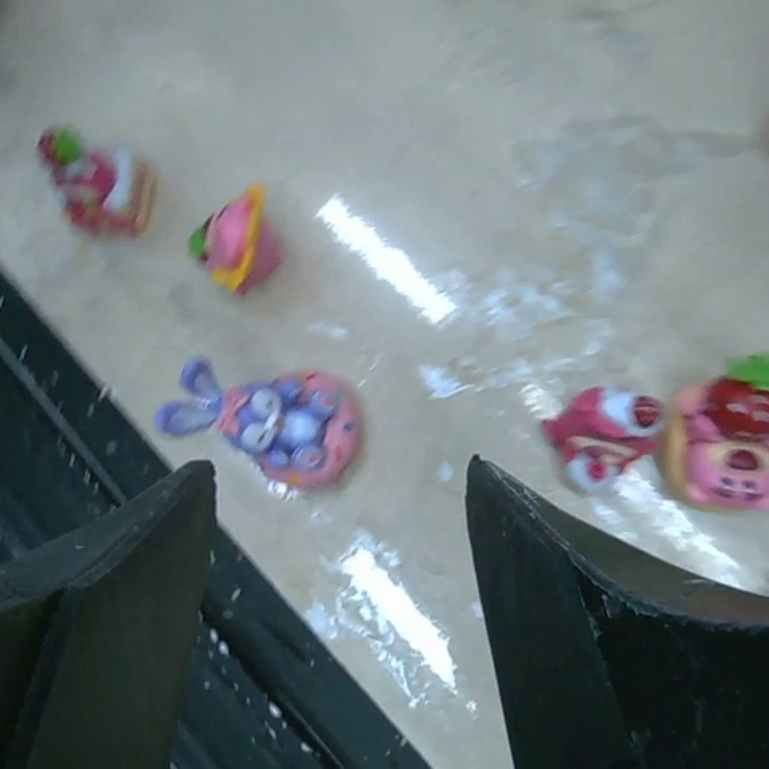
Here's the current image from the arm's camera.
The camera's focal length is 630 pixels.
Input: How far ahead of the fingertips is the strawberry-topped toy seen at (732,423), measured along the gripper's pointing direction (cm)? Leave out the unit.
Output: 7.6
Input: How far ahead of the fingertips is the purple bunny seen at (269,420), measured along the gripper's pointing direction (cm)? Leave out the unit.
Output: 10.6
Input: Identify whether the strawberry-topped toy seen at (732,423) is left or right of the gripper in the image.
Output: right
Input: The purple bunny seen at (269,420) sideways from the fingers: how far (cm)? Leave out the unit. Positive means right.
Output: -3.5
